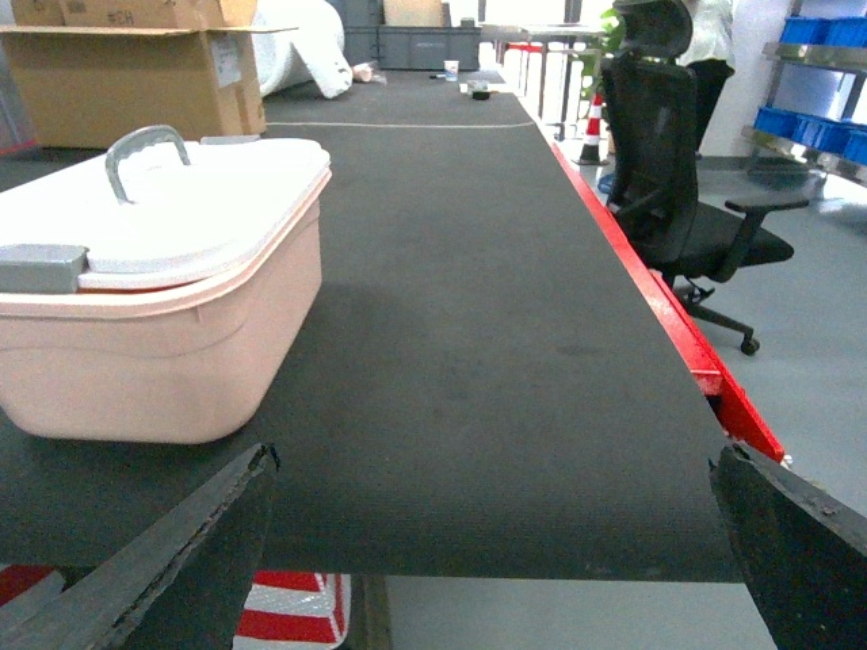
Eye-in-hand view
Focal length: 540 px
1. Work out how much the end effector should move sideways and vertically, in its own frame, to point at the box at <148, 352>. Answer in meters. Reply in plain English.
To line the gripper up with the box at <148, 352> in its own frame, it should move 0.200m to the left and 0.112m down.
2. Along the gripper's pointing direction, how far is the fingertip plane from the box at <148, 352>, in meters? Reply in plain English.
0.212m or so.
